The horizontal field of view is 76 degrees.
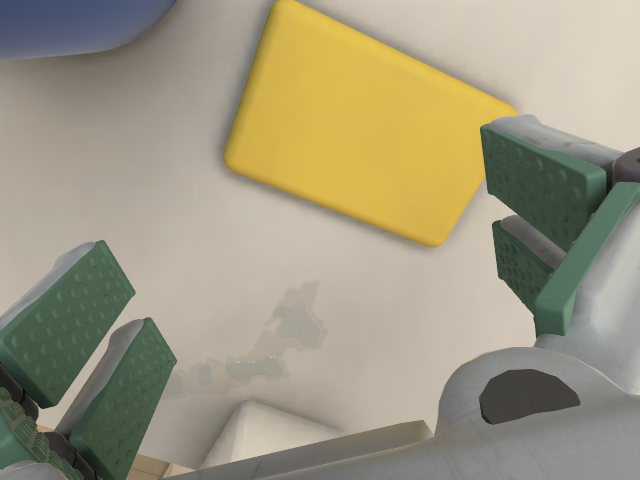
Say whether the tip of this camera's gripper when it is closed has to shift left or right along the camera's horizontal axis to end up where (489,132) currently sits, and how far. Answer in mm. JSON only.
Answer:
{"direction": "right", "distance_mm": 47}

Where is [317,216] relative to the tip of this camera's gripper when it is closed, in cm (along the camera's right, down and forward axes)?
(0.2, -2.0, 11.9)

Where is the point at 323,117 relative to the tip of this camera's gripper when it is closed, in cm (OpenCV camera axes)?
(0.5, -6.8, 8.1)

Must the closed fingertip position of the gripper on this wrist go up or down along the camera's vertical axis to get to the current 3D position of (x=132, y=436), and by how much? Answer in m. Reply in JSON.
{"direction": "down", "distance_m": 0.048}

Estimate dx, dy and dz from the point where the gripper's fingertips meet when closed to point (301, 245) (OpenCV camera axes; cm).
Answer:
(-0.8, -0.2, 12.8)

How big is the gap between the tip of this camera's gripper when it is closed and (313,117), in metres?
0.106

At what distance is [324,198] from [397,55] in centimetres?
8.1

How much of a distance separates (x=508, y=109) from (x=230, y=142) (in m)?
0.146

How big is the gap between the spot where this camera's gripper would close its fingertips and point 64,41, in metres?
0.114

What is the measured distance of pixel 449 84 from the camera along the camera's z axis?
20.6 cm

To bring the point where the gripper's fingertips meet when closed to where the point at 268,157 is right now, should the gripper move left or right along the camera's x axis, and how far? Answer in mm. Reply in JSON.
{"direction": "left", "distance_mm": 24}

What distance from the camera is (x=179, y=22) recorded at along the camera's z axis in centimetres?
20.0

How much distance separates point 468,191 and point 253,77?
0.428 feet

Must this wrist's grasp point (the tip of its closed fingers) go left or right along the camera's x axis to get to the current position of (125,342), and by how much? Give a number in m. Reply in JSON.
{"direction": "left", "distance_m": 0.056}

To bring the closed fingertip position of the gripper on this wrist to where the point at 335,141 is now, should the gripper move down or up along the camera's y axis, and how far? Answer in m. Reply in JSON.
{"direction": "up", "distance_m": 0.057}

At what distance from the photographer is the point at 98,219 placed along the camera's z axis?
0.244 m

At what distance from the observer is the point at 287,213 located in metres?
0.247

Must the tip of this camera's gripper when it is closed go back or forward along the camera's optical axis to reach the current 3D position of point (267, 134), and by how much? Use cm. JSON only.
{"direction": "forward", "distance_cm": 8.4}

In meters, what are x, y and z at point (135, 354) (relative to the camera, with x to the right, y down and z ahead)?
(-0.055, 0.034, 0.124)

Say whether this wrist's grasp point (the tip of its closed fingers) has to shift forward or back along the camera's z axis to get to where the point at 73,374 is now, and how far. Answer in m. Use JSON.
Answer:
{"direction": "back", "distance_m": 0.031}
